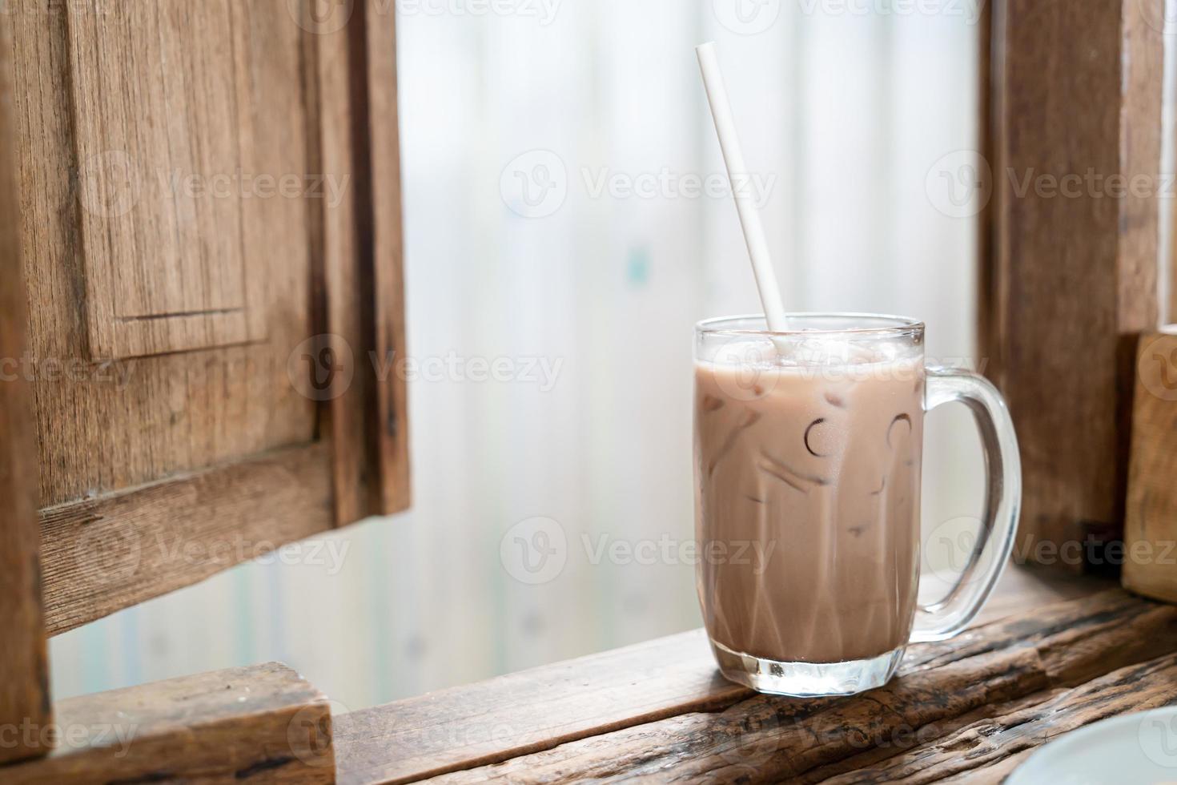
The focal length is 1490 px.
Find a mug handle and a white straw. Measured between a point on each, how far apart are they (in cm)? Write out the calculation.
Mug handle: at (994, 507), depth ≈ 59.3 cm
White straw: at (741, 190), depth ≈ 56.1 cm
Offset in the image plane ≈ 16.0 cm
Depth offset = 59.3 - 56.1 = 3.2 cm
Distance = sqrt(offset in the image plane^2 + depth offset^2) = sqrt(16.0^2 + 3.2^2) = 16.3 cm
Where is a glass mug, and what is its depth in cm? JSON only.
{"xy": [829, 497], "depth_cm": 54.6}
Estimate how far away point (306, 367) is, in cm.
68.5
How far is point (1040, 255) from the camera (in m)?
0.70
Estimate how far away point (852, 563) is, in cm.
55.2
